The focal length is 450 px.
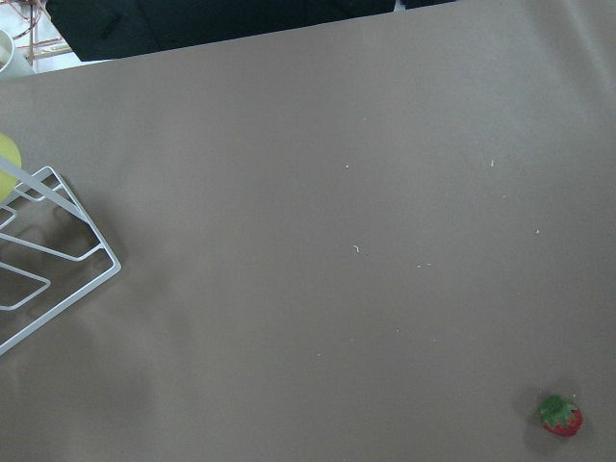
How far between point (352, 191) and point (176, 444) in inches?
10.99

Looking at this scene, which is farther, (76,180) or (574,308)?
(76,180)

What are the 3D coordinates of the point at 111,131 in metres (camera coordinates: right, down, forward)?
(-0.207, -0.107, 0.469)

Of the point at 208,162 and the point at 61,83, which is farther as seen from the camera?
the point at 61,83

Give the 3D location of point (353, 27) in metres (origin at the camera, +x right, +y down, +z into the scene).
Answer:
(0.051, -0.232, 0.504)

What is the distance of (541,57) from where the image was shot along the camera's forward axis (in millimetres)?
490

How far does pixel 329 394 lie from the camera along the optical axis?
0.39 metres

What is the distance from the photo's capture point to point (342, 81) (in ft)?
1.58

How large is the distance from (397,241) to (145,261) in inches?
9.53

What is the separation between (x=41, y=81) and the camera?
0.49 meters

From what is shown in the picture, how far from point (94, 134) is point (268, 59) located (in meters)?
0.20

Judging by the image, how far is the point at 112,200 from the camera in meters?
0.45

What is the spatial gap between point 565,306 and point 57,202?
0.46 meters

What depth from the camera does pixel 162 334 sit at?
407 millimetres

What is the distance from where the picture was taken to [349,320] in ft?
1.34

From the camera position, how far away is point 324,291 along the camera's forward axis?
1.368ft

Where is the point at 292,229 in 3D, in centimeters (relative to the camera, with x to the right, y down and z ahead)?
(-1.6, -0.4, 43.5)

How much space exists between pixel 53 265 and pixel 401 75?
0.40 metres

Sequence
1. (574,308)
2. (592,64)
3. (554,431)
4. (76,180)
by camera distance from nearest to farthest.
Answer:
(554,431)
(574,308)
(76,180)
(592,64)

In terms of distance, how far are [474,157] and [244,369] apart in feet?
1.00

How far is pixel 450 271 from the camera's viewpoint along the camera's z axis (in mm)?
421

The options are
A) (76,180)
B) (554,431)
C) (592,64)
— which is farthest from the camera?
(592,64)

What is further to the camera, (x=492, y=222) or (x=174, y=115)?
(x=174, y=115)
